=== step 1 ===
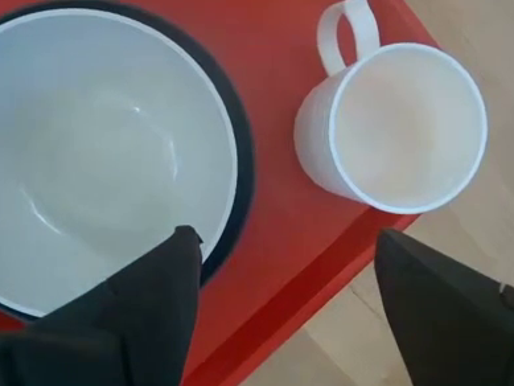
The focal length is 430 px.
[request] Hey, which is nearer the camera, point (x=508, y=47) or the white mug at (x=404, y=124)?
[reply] The white mug at (x=404, y=124)
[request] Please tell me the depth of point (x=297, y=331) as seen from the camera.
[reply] 316 millimeters
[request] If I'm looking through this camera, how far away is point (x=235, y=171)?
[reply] 215 millimeters
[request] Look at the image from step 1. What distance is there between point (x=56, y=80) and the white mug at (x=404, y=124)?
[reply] 199 millimeters
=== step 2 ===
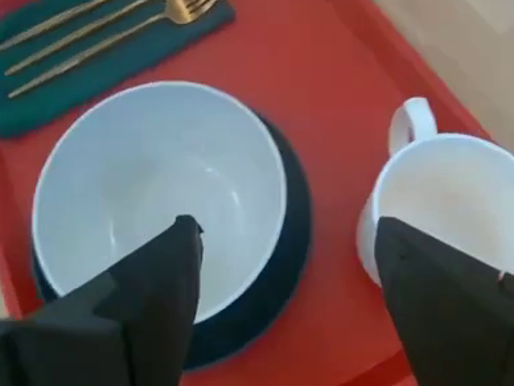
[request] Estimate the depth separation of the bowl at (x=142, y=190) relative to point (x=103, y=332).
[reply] 244 millimeters
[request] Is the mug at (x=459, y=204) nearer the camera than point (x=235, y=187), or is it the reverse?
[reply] The mug at (x=459, y=204)
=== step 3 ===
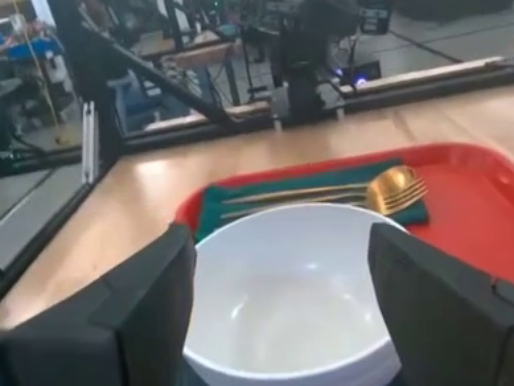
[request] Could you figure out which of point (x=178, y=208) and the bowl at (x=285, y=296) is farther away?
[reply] Point (x=178, y=208)
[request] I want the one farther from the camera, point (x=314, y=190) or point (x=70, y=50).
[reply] Point (x=70, y=50)
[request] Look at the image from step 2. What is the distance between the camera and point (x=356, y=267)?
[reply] 305 millimeters
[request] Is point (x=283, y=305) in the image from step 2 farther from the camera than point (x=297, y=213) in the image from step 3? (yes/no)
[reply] No
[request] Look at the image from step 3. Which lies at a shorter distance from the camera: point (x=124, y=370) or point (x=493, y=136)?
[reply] Point (x=124, y=370)
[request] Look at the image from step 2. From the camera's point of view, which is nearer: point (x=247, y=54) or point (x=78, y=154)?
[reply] Point (x=78, y=154)
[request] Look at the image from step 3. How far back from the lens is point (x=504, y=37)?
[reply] 4208 millimeters
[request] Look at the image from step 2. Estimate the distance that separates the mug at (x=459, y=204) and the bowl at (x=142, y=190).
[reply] 205 millimeters
